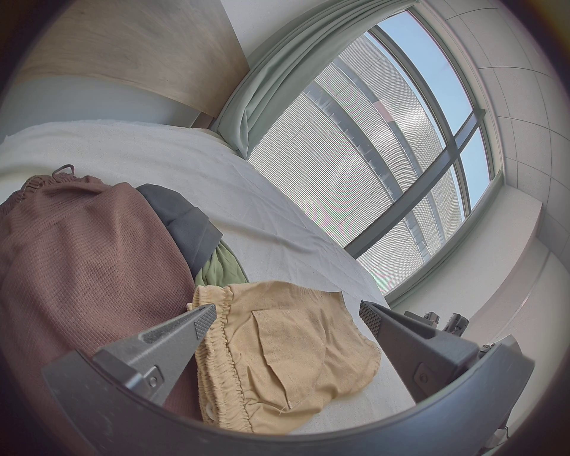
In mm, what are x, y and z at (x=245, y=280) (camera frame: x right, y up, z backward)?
(-61, -80, -224)

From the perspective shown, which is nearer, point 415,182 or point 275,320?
point 275,320

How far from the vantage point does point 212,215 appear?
296 millimetres

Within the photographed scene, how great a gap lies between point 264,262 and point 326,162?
3.315 ft

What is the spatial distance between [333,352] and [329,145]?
3.895ft

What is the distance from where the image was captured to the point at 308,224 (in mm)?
932

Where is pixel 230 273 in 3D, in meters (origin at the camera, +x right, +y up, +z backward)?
(-0.074, -0.062, -0.198)

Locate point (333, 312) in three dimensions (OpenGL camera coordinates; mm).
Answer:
(135, -233, -383)

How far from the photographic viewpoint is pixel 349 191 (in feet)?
4.00

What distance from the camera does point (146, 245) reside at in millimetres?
118

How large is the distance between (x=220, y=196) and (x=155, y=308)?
333 mm

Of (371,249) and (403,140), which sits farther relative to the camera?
(371,249)

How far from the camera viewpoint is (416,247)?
1.41 meters

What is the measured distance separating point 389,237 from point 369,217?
0.984 ft

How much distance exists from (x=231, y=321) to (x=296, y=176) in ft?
3.65

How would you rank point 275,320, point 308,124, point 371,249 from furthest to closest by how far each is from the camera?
point 371,249
point 308,124
point 275,320

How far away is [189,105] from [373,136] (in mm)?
1262

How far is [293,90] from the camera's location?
0.73m

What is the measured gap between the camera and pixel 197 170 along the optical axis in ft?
1.27

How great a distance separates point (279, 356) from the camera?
15.3cm

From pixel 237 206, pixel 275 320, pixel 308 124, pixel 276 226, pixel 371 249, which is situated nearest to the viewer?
pixel 275 320

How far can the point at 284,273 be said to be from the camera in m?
0.36

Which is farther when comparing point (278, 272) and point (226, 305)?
point (278, 272)
